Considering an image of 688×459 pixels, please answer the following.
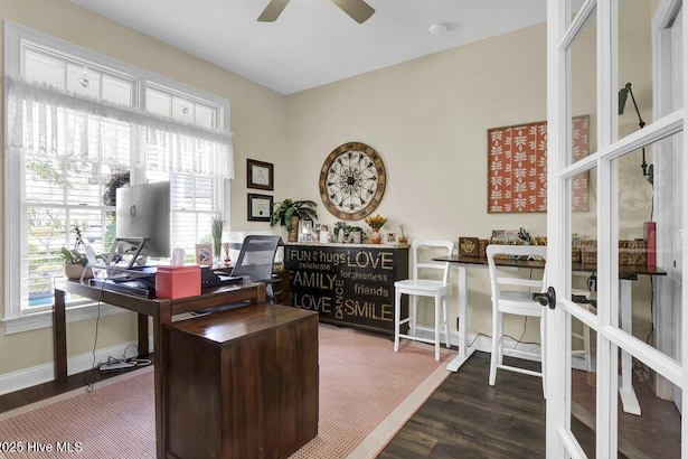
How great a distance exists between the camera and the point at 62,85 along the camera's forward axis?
2707mm

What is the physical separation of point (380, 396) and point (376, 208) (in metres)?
2.11

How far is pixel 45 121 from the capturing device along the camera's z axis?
254 cm

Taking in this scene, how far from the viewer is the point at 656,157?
724 mm

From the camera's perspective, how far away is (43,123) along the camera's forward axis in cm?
253

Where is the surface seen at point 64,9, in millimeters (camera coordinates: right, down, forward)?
(-2115, -1663, 2688)

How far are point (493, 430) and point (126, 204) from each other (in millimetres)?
2578

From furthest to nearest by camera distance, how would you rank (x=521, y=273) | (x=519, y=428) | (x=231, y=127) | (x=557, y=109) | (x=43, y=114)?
(x=231, y=127) > (x=521, y=273) > (x=43, y=114) > (x=519, y=428) > (x=557, y=109)

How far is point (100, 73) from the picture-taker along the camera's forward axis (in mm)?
2936

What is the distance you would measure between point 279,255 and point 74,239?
201 cm

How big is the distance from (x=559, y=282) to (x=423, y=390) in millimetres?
1627

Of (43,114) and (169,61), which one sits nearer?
(43,114)

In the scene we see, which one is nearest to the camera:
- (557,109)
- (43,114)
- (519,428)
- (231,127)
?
(557,109)

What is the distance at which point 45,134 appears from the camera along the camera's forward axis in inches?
100

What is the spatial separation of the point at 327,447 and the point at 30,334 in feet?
7.57

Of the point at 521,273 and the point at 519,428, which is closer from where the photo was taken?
the point at 519,428

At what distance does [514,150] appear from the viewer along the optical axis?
324 centimetres

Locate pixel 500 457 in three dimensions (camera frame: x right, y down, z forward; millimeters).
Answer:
(774, 1125, 1790)

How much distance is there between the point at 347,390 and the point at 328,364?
47cm

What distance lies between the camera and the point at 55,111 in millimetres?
2589

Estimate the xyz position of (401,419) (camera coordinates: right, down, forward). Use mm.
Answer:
(335, 1117, 2125)

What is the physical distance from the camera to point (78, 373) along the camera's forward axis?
2760 millimetres

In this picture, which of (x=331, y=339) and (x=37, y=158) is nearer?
(x=37, y=158)
